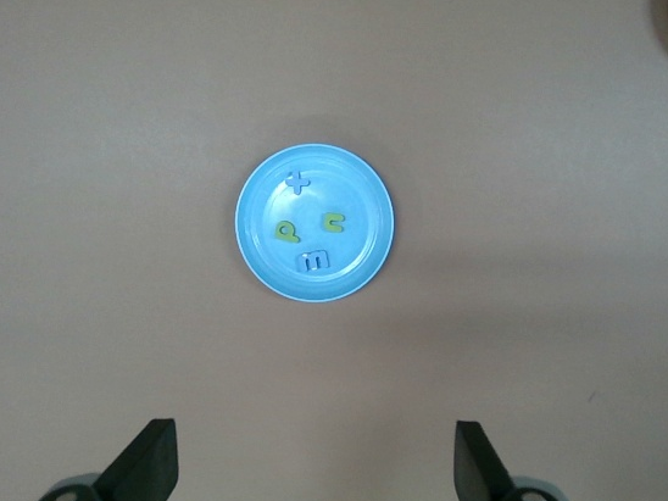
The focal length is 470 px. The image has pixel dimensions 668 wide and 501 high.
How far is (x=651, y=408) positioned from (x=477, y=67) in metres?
0.546

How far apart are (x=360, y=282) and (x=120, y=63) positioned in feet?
1.324

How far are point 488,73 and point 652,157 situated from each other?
0.828 feet

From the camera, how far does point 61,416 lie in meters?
0.644

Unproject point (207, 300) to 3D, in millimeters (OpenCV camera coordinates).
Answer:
(-168, 67, 631)

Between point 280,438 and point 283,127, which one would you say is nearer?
point 283,127

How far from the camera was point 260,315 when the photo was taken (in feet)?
2.083

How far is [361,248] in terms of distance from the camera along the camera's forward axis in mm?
622

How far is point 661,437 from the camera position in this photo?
669 mm

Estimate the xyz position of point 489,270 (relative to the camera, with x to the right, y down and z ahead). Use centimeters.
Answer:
(21.1, 2.7, 63.6)

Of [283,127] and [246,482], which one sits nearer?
[283,127]

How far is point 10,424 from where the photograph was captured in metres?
0.644

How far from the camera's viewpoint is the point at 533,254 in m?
0.635

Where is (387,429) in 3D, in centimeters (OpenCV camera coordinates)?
(7.5, 25.4, 65.8)

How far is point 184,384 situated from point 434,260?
381 mm

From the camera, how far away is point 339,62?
0.602 m

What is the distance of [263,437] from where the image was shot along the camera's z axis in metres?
0.655

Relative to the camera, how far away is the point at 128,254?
2.040 feet

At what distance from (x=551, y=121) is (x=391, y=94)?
0.213 meters

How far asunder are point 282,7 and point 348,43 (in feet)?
0.298

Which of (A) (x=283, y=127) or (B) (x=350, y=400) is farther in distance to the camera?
(B) (x=350, y=400)
